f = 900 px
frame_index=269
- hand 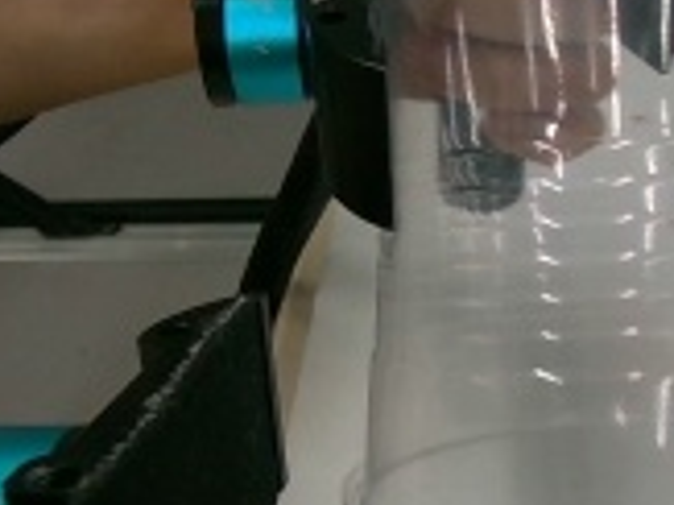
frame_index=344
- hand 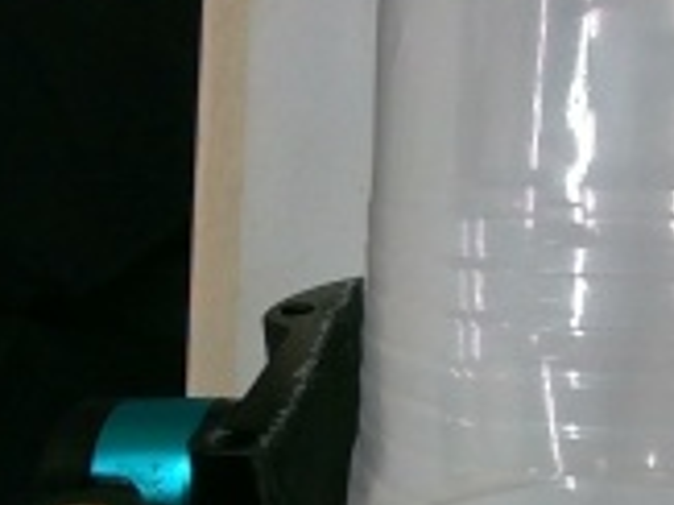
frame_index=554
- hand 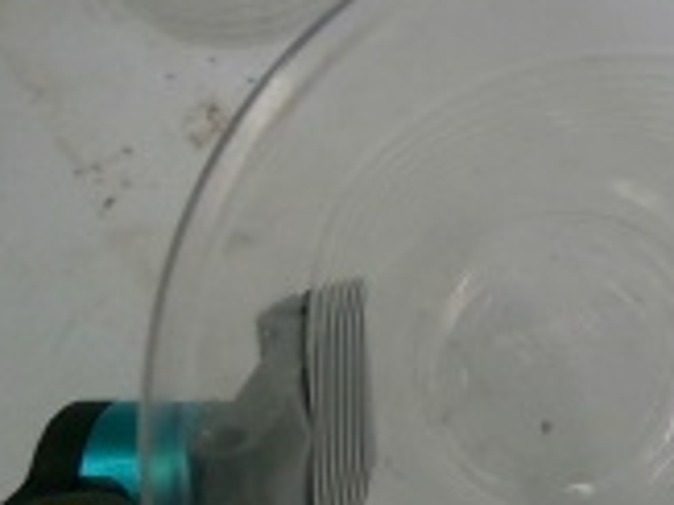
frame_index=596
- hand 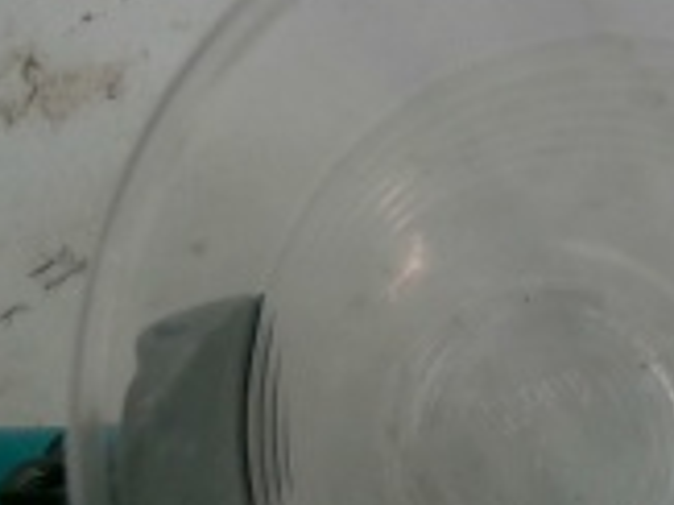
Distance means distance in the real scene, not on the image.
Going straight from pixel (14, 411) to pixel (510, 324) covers 0.08 meters.
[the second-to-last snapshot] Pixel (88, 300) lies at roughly 0.21 meters from the camera.
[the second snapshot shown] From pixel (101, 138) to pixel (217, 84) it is 0.15 meters.
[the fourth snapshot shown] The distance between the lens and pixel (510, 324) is 0.14 meters.
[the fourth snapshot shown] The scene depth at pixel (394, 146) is 0.15 meters.
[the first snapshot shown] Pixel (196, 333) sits 0.09 meters from the camera.
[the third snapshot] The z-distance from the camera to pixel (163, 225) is 0.22 meters.
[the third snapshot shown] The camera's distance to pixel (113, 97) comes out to 0.23 meters.
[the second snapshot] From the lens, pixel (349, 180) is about 0.21 meters away.
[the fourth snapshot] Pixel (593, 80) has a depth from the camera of 0.15 meters.
